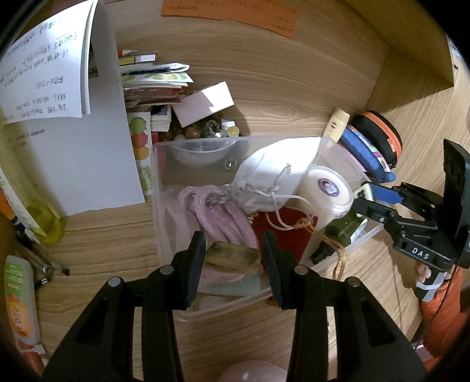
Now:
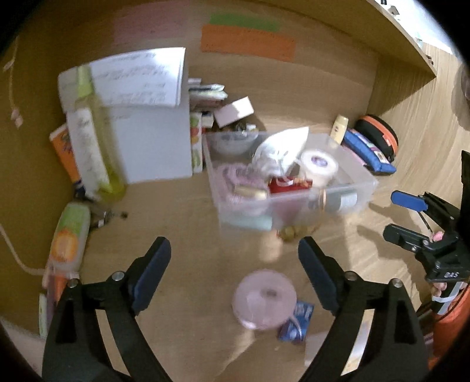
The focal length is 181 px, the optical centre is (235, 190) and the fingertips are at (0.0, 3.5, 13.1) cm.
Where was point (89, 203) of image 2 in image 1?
[28, 249]
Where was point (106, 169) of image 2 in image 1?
[30, 211]
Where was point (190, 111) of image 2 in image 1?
[130, 110]
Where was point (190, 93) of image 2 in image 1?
[132, 79]
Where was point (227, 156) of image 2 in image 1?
[194, 166]
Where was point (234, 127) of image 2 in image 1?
[204, 124]
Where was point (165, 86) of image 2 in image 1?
[63, 83]
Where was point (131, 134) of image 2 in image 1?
[53, 154]
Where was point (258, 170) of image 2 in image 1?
[240, 203]
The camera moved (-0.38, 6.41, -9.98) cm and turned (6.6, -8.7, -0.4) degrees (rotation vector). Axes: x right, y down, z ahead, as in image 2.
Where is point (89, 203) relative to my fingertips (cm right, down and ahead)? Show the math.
Match in image 1: (28, 249)
Lens distortion: too large to triangulate
Estimated depth ≈ 22.5 cm
Right of the camera ≈ -24.0 cm
Down from the camera ≈ 2.3 cm
Offset = (right, down, depth) - fingertips = (-24.0, 2.3, 22.5) - (0.0, 3.5, 13.1) = (-24.0, -1.2, 9.4) cm
Would the fingertips close on that exact spot? no
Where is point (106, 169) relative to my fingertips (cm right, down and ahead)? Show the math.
Match in image 1: (30, 211)
Lens distortion: too large to triangulate
Estimated depth ≈ 21.8 cm
Right of the camera ≈ -19.1 cm
Down from the camera ≈ -3.1 cm
Offset = (right, down, depth) - fingertips = (-19.1, -3.1, 21.8) - (0.0, 3.5, 13.1) = (-19.1, -6.6, 8.7) cm
Would the fingertips close on that exact spot? no
